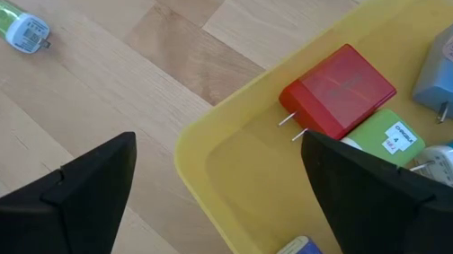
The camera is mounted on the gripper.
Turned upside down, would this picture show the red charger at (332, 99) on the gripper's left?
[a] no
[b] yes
[b] yes
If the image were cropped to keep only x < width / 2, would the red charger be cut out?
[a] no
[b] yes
[b] yes
